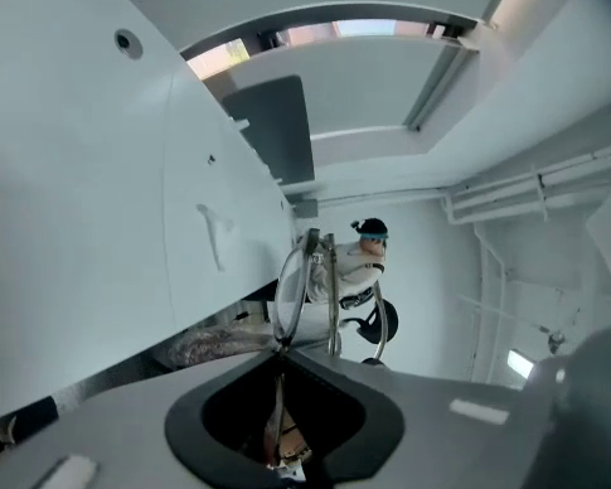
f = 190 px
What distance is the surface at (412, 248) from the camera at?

258 centimetres.

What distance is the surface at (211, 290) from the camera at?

36 centimetres.

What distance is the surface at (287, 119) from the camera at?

61 centimetres.

